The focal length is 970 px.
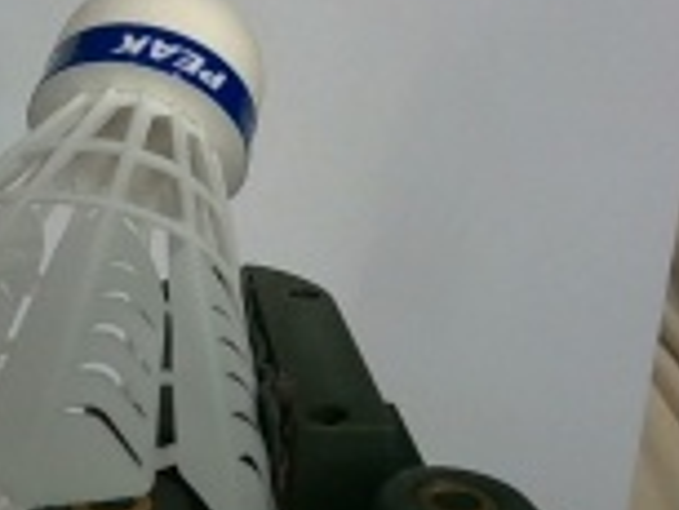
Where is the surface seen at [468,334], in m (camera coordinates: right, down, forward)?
(0.038, 0.025, 0.314)

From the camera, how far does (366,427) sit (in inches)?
3.32

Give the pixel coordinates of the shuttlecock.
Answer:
(86,321)

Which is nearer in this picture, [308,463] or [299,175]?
[308,463]

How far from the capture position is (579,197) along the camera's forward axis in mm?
336

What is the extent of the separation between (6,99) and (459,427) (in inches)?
6.84

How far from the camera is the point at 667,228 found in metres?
0.34

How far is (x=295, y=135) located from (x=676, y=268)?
0.17 metres

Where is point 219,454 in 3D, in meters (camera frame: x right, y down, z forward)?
(-0.010, 0.017, 0.083)

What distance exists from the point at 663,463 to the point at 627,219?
0.10 metres

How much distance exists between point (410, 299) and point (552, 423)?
5.8 cm

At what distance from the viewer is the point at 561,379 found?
31.9cm

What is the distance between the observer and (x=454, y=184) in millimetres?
326

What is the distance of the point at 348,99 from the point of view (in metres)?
0.32

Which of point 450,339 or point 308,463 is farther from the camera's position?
point 450,339

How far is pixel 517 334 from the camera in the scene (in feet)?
1.05

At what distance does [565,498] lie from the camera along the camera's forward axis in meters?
0.31
